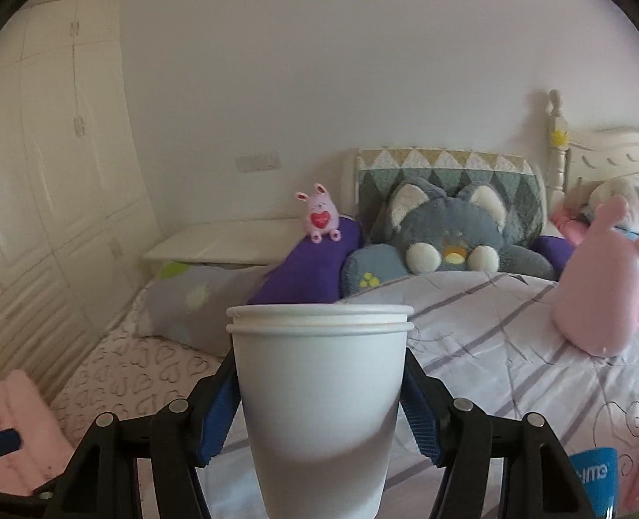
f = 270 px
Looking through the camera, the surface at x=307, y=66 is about 920 millimeters away.
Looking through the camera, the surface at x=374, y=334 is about 73 millimeters away.
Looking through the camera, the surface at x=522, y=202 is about 704 millimeters away.
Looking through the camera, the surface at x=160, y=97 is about 1193 millimeters away.
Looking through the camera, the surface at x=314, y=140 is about 1082 millimeters away.
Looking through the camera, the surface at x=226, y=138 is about 1207 millimeters away.
